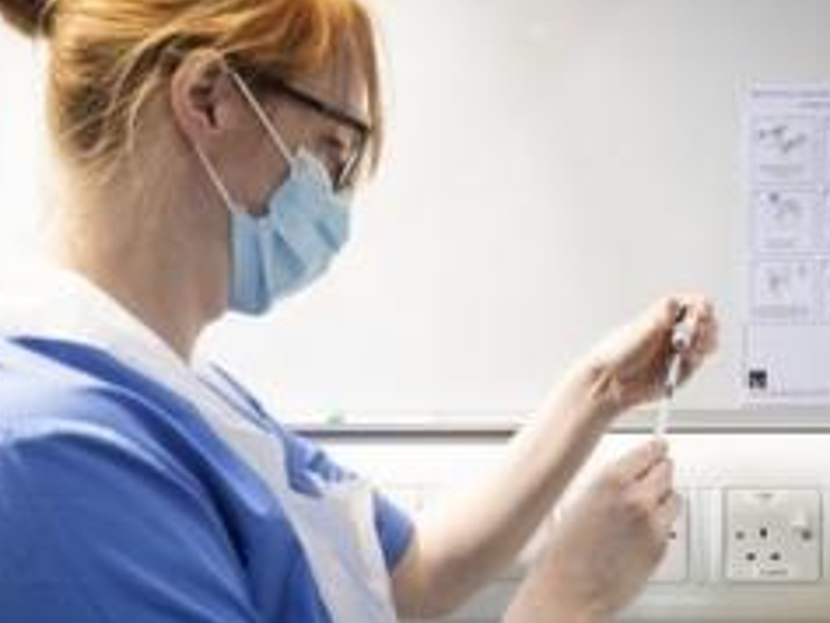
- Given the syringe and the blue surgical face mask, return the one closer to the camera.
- The blue surgical face mask, by the look of it.
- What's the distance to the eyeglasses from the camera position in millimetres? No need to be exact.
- It's 895 mm away.
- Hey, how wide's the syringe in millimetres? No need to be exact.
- I'd estimate 11 mm.
